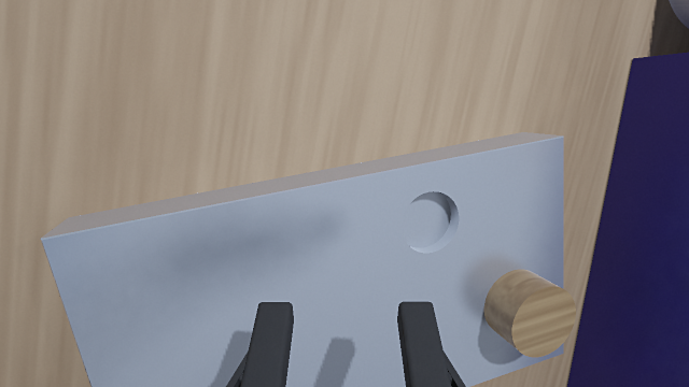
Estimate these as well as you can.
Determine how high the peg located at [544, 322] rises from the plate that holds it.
about 0.019 m
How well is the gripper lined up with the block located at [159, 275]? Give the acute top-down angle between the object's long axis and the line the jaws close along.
about 8 deg
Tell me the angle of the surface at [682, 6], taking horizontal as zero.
about 88 deg
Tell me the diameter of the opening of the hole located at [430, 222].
about 0.026 m
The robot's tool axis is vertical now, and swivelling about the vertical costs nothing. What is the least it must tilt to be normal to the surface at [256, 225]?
about 0 deg
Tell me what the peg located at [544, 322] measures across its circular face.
about 0.032 m
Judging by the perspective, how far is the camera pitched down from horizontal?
about 70 deg
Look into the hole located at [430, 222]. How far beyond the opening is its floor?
about 0.006 m
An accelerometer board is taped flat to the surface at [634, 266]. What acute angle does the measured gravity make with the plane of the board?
about 0 deg
